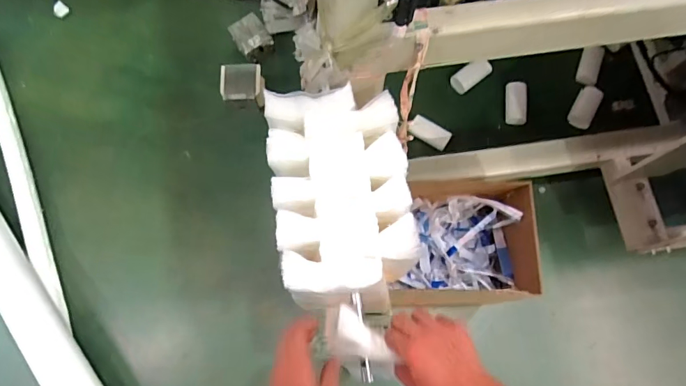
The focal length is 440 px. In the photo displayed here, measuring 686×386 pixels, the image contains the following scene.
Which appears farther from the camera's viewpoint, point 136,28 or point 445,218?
point 136,28

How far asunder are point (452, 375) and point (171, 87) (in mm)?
1315

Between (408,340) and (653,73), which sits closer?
(408,340)

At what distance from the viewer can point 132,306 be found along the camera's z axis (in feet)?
4.20

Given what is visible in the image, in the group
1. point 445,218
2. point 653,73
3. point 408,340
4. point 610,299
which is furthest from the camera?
point 610,299

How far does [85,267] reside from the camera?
130.9 cm

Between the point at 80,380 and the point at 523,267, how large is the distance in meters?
1.14

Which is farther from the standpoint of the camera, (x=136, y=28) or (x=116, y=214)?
(x=136, y=28)

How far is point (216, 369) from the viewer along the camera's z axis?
128.1 centimetres

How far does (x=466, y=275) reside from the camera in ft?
3.79

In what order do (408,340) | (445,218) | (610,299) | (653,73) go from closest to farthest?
(408,340), (445,218), (653,73), (610,299)

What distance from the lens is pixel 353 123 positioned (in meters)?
0.58

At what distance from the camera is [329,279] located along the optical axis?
21.52 inches

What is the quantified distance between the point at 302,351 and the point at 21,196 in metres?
1.30

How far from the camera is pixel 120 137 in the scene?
139.6 cm

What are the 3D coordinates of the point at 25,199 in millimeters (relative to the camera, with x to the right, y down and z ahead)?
(-978, 20, 1359)

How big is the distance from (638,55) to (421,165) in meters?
0.77

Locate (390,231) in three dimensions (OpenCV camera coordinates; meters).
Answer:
(0.060, 0.049, 0.563)

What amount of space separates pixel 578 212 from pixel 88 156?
1.63m

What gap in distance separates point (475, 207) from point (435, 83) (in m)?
0.56

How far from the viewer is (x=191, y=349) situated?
1.28 meters

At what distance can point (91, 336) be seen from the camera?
1.24m

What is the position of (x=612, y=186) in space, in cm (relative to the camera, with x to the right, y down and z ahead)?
(75.8, -1.9, 124.1)
